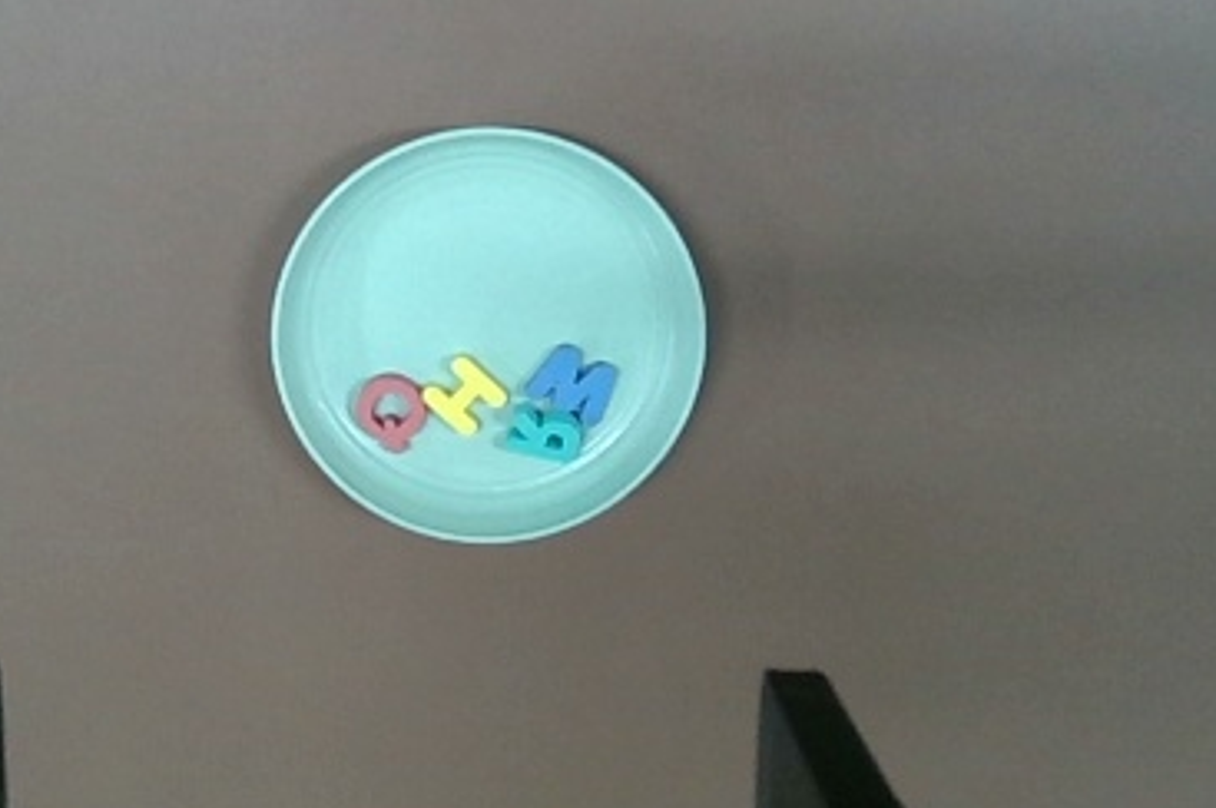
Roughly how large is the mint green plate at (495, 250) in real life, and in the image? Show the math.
Actual size ≈ 19.9 cm
Edge pixels: (273, 336), (704, 336)
Size in the image = 704 - 273 = 431 px
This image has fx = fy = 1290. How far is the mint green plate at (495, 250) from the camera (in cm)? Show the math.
Depth = focal length * actual size / size in the image = 1290 * 19.9 / 431 = 59.6 cm
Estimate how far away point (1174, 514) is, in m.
0.646
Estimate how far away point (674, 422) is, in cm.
59.9
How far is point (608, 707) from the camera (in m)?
0.665
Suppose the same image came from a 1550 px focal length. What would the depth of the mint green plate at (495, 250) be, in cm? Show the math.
Depth = focal length * actual size / size in the image = 1550 * 19.9 / 431 = 71.6 cm
